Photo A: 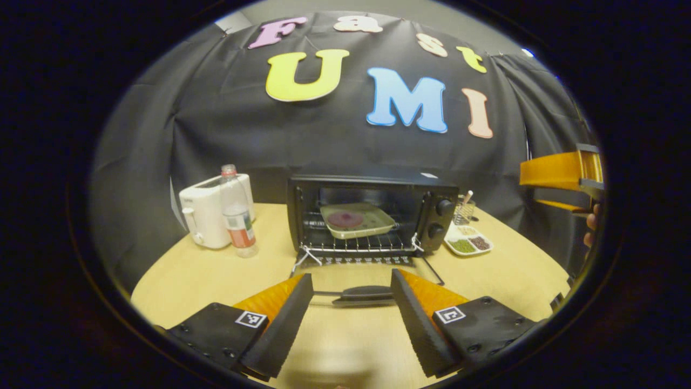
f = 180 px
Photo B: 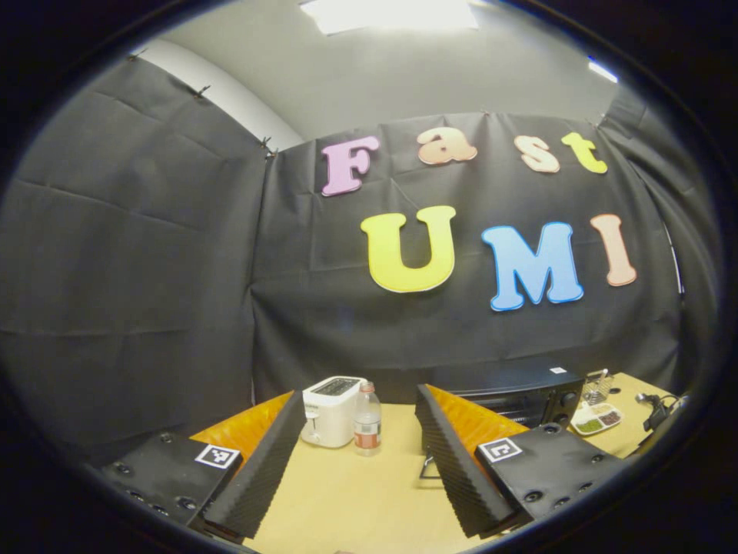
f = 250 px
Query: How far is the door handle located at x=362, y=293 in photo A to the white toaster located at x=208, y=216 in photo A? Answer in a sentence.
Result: The direct distance between the door handle located at x=362, y=293 in photo A and the white toaster located at x=208, y=216 in photo A works out to 0.384 m.
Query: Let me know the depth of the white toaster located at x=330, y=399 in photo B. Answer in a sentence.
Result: As far as I can tell, the white toaster located at x=330, y=399 in photo B is 0.498 m from the camera.
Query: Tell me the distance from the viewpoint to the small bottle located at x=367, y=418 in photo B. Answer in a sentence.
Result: Along the camera's viewing axis, the small bottle located at x=367, y=418 in photo B is 0.446 m out.
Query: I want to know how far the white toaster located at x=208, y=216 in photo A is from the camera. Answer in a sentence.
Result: From where the picture was taken, the white toaster located at x=208, y=216 in photo A is about 0.315 m away.
